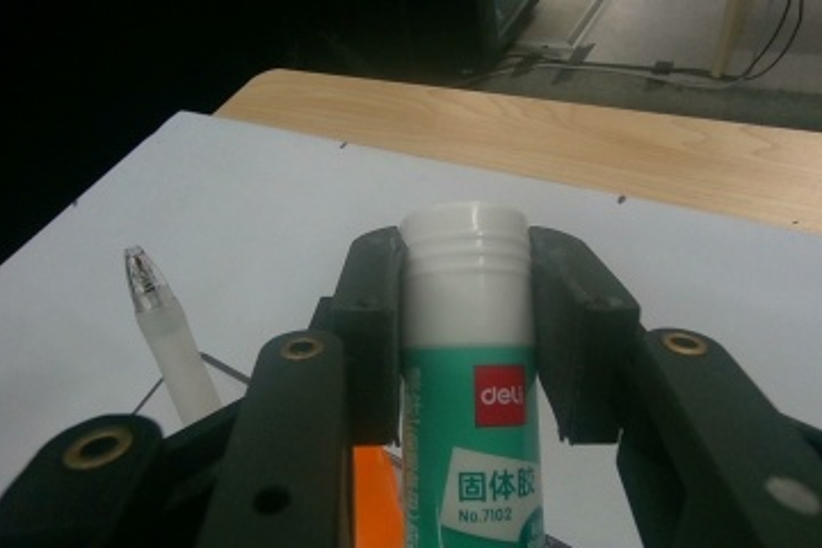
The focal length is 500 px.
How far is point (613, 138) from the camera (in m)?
0.336
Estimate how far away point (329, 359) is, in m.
0.070
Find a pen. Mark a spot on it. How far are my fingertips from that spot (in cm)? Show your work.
Where the fingertips would meet: pixel (467, 302), depth ≈ 11.2 cm
Pen: pixel (158, 311), depth ≈ 13.0 cm
Forward = object depth - fingertip depth = 13.0 - 11.2 = 1.8 cm
Right of the fingertips ≈ -8.0 cm
Down from the fingertips ≈ 0.3 cm
Distance = √(forward² + right² + down²) = √(1.8² + (-8.0)² + 0.3²) = 8.2 cm
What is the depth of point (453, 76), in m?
1.512
